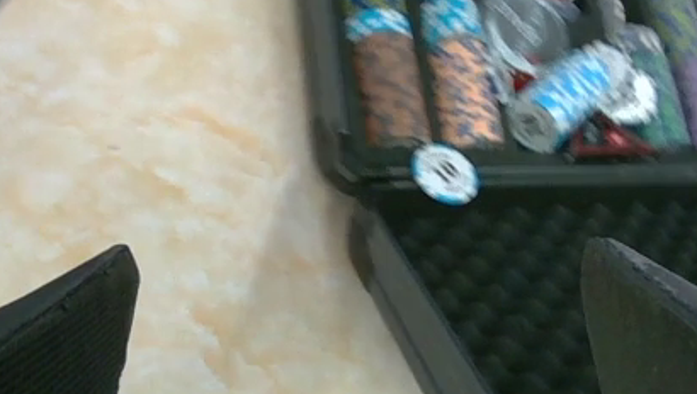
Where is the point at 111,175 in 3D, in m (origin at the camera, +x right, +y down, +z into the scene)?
(-0.136, -0.013, 0.424)

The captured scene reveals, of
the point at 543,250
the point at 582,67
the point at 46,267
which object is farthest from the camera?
the point at 582,67

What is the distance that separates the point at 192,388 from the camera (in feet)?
1.325

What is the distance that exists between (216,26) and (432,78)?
0.146 metres

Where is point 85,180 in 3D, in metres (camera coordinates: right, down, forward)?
(-0.148, -0.010, 0.417)

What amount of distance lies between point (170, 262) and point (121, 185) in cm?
5.3

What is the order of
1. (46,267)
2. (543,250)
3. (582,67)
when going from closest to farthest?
(46,267)
(543,250)
(582,67)

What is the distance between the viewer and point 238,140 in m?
0.459

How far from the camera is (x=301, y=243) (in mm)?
453

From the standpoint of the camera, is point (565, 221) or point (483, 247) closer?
point (483, 247)

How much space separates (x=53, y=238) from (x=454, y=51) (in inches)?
10.22

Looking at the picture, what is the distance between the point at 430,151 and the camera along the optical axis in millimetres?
439

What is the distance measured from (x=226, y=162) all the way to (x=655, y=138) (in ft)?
0.957

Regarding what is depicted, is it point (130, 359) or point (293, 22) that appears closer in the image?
point (130, 359)

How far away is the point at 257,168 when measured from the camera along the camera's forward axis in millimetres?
457

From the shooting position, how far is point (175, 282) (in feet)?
1.371

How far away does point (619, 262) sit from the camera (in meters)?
0.130

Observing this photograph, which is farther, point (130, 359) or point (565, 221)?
point (565, 221)

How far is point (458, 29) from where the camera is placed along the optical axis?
0.462 m

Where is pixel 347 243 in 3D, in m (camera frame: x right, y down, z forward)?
(0.000, 0.029, 0.464)

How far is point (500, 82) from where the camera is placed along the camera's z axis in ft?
1.529

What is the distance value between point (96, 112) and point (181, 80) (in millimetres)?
56

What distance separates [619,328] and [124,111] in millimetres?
369
